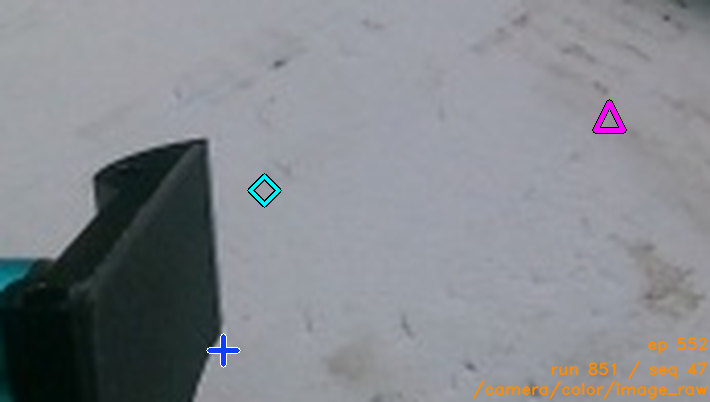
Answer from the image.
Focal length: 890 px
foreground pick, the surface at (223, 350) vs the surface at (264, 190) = The surface at (223, 350)
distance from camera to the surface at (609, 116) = 0.237m
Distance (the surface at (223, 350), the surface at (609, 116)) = 0.121m
